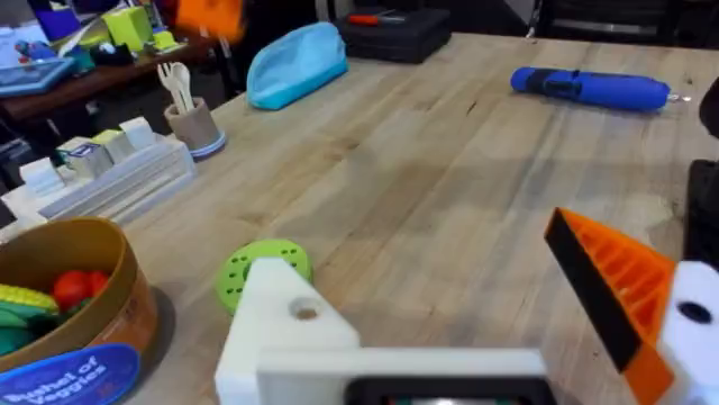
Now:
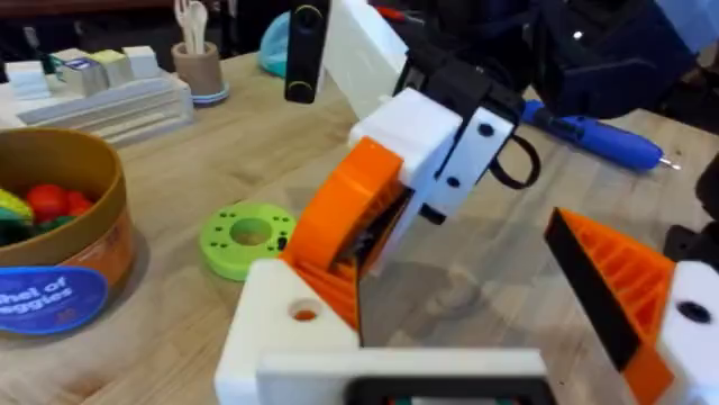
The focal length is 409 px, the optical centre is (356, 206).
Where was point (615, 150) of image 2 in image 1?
[617, 97]
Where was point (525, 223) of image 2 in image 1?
[534, 196]
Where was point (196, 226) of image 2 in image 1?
[212, 277]
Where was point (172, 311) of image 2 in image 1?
[203, 362]
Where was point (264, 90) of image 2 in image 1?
[257, 127]
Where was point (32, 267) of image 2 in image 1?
[62, 354]
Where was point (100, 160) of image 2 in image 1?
[110, 238]
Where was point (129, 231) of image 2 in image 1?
[148, 296]
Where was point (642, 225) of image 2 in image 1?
[659, 168]
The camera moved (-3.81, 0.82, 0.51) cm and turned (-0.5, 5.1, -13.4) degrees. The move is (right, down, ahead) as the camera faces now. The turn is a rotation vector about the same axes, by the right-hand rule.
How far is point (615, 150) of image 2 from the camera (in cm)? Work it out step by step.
Same point in image 1: (617, 97)
Lens distortion: small
With the camera's turn undone = (617, 97) rotated by (0.5, -5.1, 13.4) degrees = (586, 155)
Parallax in x = 586 - 615 = -29 px
Pixels from centre = 586 - 356 = 230 px
Depth = (focal length * move right - pixels from centre * move ahead) / parallax = (409 * (-3.81) - 230 * 0.51) / (-29) = (-1558.29 - 117.3) / (-29) = -1675.59 / (-29) = 57.8 cm
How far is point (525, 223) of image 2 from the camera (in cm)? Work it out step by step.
Same point in image 1: (534, 196)
Lens distortion: small
With the camera's turn undone = (534, 196) rotated by (0.5, -5.1, 13.4) degrees = (490, 229)
Parallax in x = 490 - 525 = -35 px
Pixels from centre = 490 - 356 = 134 px
Depth = (focal length * move right - pixels from centre * move ahead) / parallax = (409 * (-3.81) - 134 * 0.51) / (-35) = (-1558.29 - 68.34) / (-35) = -1626.63 / (-35) = 46.5 cm
